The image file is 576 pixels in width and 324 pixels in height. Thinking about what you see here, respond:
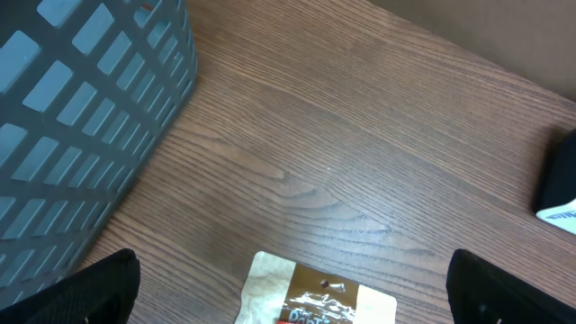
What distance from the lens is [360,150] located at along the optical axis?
1.114 feet

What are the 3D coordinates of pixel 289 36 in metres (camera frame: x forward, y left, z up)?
(0.366, -0.001, 0.158)

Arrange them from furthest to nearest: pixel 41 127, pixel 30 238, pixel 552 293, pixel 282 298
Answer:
pixel 552 293, pixel 282 298, pixel 30 238, pixel 41 127

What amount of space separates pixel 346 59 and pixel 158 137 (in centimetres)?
23.8

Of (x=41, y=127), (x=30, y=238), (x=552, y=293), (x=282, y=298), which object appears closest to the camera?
(x=41, y=127)

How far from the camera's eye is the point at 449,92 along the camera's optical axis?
1.186 feet

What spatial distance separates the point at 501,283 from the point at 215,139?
29.9 cm

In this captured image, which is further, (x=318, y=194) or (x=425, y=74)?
(x=425, y=74)

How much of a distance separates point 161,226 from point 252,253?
10.1 cm

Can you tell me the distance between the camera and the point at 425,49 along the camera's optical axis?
37.2 centimetres

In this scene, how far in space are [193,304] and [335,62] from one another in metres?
0.32

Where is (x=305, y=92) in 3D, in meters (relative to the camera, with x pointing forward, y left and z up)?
(0.351, -0.020, 0.084)

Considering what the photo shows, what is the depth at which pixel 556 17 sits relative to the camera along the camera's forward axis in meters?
0.30

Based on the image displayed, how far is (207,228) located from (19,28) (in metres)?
0.23

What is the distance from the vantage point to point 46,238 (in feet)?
0.65

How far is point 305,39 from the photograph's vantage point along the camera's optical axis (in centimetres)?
36.6

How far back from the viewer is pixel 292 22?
14.58 inches

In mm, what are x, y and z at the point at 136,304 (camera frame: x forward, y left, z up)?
(293, 154, -144)

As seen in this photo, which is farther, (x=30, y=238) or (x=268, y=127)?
(x=268, y=127)

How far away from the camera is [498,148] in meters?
0.35

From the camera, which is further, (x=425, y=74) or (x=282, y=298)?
(x=425, y=74)

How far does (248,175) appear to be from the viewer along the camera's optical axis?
0.33 metres

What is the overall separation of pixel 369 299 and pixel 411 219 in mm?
98
